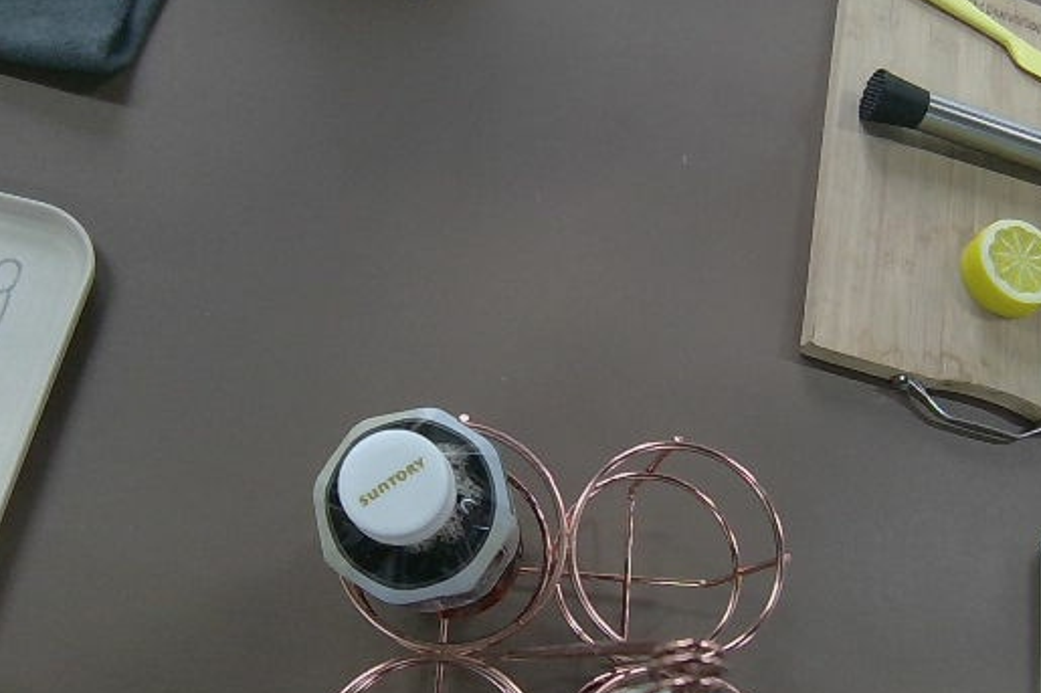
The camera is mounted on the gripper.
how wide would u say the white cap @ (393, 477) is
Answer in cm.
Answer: approximately 3.4 cm
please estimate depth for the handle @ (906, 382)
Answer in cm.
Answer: approximately 56.3 cm
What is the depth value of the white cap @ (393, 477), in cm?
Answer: approximately 29.0 cm
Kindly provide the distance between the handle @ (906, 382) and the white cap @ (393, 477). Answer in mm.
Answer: approximately 372 mm
